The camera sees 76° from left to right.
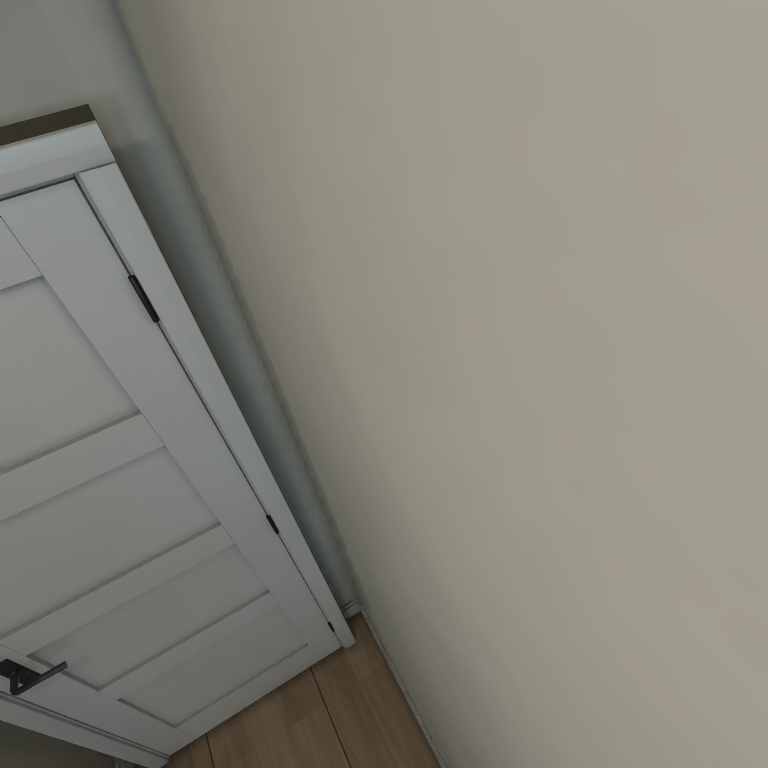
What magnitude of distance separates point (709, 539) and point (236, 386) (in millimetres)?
1113

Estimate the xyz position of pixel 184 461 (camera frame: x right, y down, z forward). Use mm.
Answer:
(-431, 168, 1064)

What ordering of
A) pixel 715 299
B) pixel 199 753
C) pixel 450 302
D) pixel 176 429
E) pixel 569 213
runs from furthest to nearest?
pixel 199 753 → pixel 176 429 → pixel 450 302 → pixel 569 213 → pixel 715 299

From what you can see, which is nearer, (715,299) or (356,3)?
(715,299)

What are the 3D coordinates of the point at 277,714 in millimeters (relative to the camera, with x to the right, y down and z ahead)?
(-420, 1304, 1941)

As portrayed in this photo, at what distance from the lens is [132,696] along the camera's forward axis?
5.038 ft

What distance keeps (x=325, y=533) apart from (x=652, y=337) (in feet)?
5.574

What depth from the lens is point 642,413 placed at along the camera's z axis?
0.116 m

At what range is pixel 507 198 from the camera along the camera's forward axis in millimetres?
126

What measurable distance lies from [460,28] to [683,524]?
130mm

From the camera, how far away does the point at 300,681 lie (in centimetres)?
201.3

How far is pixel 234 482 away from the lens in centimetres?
117.8

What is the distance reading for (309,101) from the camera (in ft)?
0.702

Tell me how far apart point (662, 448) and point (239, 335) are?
1.033 m

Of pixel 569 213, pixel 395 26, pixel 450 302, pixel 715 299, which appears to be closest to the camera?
pixel 715 299

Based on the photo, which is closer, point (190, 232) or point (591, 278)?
point (591, 278)

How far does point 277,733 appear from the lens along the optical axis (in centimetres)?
189.7

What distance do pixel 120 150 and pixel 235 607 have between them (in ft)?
4.274

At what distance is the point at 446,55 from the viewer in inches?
4.83

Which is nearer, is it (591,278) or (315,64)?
(591,278)

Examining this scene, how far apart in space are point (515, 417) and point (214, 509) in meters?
1.163

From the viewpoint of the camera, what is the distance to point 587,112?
0.094 meters

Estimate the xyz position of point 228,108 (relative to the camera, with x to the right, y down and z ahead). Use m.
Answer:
(-0.111, -0.197, 0.352)
